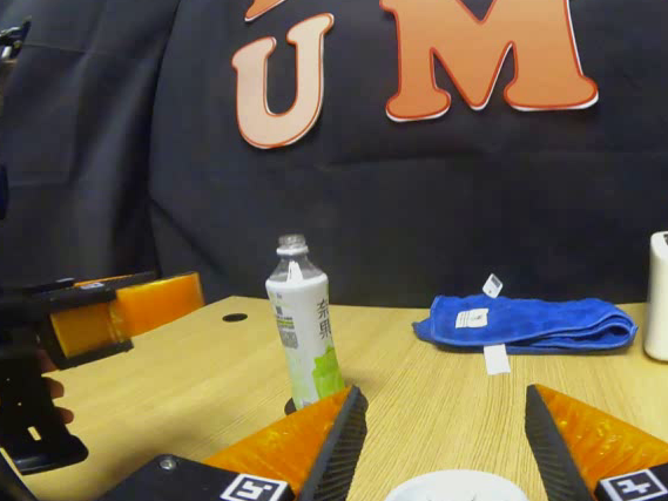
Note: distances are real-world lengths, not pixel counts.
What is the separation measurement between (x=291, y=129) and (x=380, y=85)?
0.689 feet

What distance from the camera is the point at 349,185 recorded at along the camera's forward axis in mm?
705

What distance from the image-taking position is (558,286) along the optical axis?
1.806 ft

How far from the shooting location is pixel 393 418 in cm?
36.0

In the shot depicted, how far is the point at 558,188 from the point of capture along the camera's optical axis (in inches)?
19.79

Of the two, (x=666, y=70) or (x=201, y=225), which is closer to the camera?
(x=666, y=70)

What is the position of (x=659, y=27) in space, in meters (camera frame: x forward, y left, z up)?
(0.309, -0.471, 0.401)

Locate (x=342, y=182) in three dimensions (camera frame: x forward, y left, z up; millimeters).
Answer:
(710, -13, 147)

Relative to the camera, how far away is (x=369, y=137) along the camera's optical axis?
0.66 metres

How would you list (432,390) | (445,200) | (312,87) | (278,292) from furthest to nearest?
1. (312,87)
2. (445,200)
3. (432,390)
4. (278,292)

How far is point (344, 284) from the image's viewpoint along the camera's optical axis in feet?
2.54

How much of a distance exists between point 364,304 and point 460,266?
0.23m

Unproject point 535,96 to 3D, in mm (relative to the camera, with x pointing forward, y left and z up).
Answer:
(474, -302, 275)

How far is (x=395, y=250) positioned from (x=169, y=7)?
1.13 metres

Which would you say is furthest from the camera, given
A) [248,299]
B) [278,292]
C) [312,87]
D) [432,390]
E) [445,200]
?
[248,299]

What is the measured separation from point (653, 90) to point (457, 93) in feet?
1.08

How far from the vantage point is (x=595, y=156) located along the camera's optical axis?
453 mm

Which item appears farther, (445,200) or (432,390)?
(445,200)

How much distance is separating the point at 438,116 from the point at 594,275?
409 mm

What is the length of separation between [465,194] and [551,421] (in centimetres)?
54.7

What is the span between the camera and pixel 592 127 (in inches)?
17.35

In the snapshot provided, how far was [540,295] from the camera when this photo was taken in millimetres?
573

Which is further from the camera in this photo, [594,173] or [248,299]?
[248,299]
